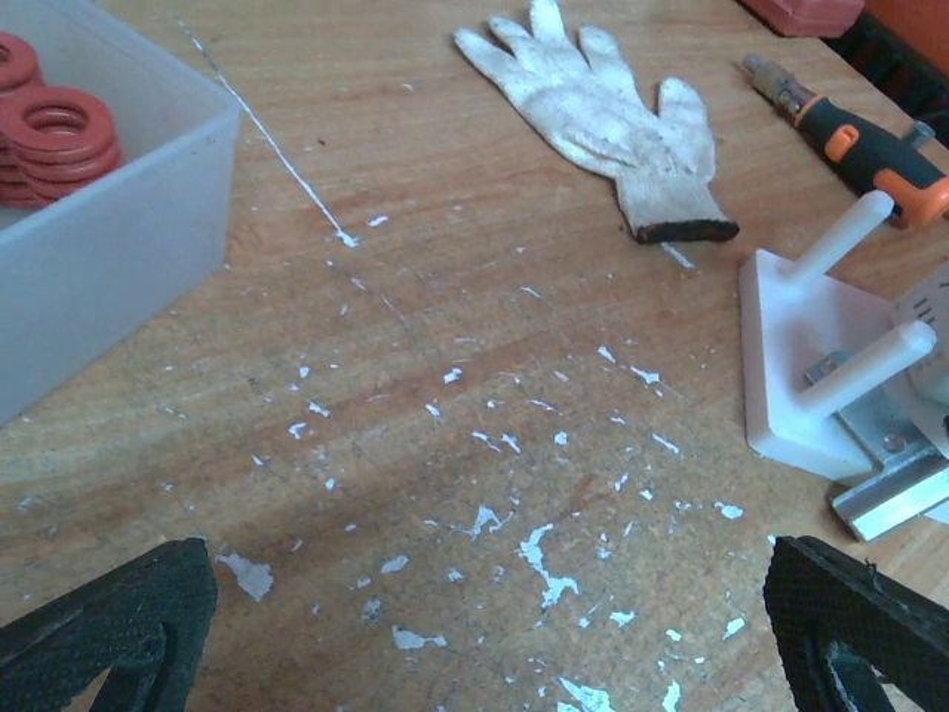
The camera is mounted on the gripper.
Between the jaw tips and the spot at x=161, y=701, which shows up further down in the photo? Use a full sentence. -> In the photo, the spot at x=161, y=701 appears further down.
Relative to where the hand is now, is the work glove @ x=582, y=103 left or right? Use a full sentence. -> From the hand's current position, the work glove @ x=582, y=103 is to the right.
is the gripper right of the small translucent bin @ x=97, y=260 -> Yes
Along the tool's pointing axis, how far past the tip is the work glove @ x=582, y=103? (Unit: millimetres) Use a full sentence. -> The approach-axis offset between the TCP and the work glove @ x=582, y=103 is 319mm.
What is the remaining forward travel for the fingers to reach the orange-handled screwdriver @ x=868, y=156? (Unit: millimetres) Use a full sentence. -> Projected onto the approach axis, the distance from the fingertips to the orange-handled screwdriver @ x=868, y=156 comes to 345mm.
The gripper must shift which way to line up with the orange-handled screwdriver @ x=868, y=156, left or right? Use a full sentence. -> Horizontally, the orange-handled screwdriver @ x=868, y=156 is offset from the gripper to the right.
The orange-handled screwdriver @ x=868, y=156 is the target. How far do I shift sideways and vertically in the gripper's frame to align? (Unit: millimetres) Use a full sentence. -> Aligning the claw with the orange-handled screwdriver @ x=868, y=156 in the gripper frame takes 258mm right and 30mm up.
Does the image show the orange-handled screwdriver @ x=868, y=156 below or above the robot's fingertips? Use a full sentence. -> In the image, the orange-handled screwdriver @ x=868, y=156 is above the robot's fingertips.
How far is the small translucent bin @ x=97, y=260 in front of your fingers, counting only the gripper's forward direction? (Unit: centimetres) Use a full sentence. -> The remaining forward travel before the fingers are even with the small translucent bin @ x=97, y=260 is 8.3cm.
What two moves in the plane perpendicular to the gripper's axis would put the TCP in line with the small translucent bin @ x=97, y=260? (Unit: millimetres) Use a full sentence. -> The in-plane displacement from the gripper axis to the small translucent bin @ x=97, y=260 amounts to 109mm left and 29mm up.
